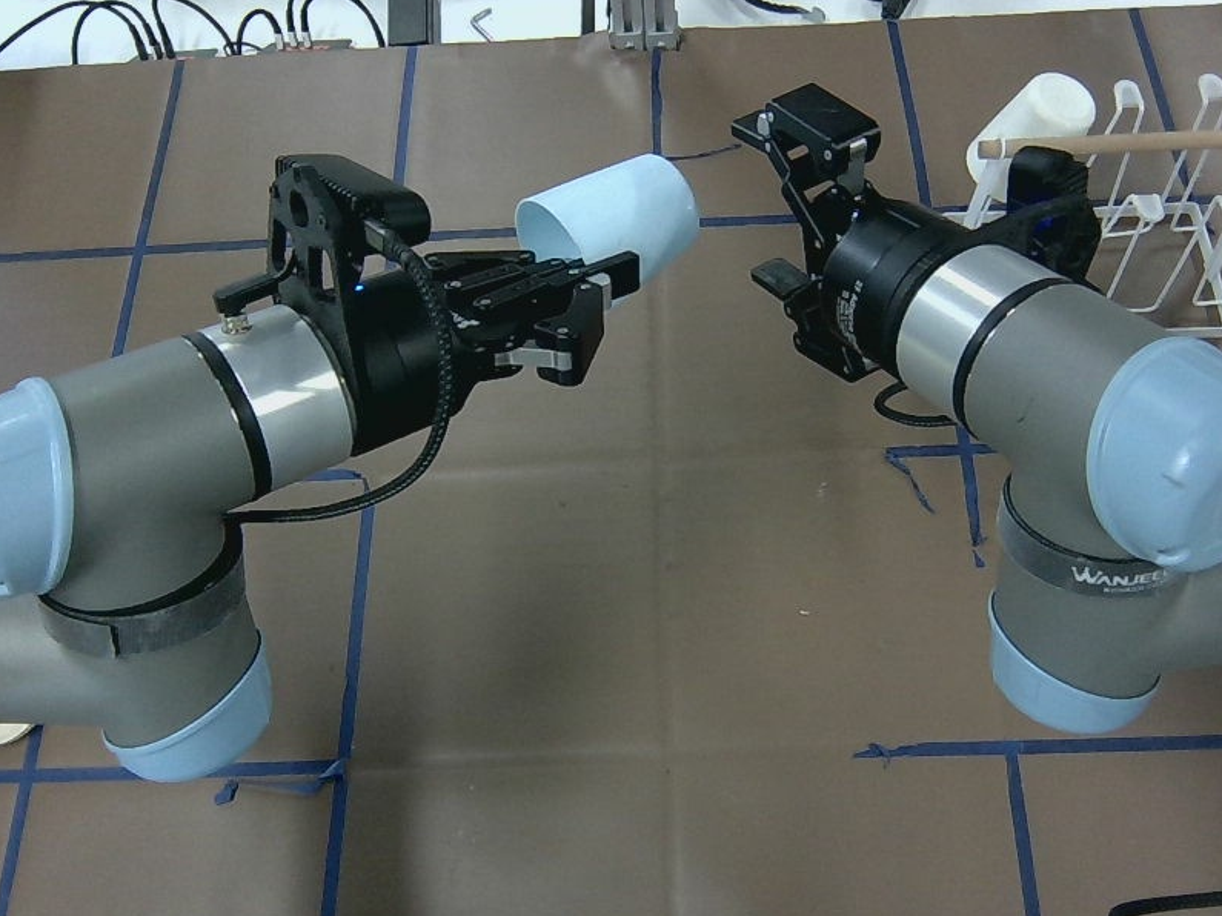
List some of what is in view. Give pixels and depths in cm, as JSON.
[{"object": "black power adapter", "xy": [414, 0], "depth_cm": 121.6}, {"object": "aluminium frame post", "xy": [643, 16], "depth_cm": 102.9}]
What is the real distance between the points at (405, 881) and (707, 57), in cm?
79.7
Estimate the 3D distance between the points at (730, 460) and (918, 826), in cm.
31.4
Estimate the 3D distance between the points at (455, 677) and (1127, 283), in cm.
65.5
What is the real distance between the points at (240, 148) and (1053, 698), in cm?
91.3
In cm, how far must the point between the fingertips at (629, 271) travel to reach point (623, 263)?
1.5
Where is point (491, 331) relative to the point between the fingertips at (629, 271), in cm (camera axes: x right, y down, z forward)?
-6.4, 4.4, -8.1
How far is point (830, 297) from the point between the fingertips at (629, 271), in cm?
12.3
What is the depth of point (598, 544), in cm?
86.0
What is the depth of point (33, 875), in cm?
77.8
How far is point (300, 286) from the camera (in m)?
0.46
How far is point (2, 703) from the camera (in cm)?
46.4
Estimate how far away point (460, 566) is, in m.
0.86
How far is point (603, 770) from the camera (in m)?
0.79
